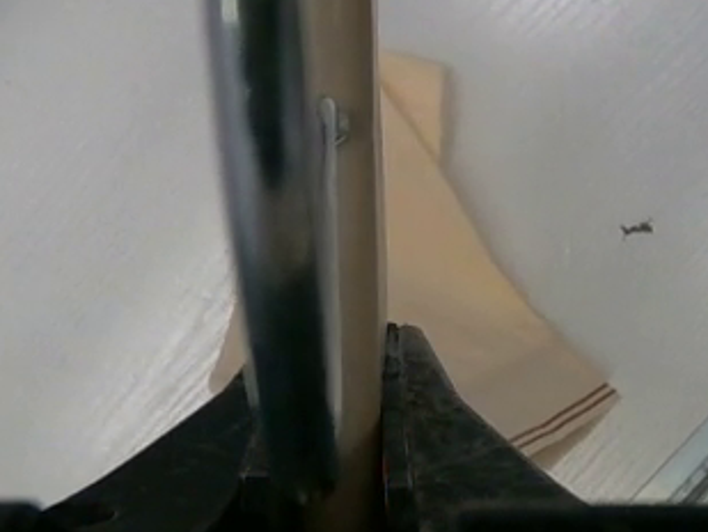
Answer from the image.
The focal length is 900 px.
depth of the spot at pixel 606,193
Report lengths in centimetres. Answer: approximately 35.6 centimetres
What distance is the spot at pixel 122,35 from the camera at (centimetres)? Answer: approximately 37.8 centimetres
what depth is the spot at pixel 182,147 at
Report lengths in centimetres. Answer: approximately 37.6 centimetres
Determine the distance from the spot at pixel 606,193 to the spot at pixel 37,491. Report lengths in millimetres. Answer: approximately 266 millimetres
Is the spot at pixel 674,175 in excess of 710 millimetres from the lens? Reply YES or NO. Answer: NO
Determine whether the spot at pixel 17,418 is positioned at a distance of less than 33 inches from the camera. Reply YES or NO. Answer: YES
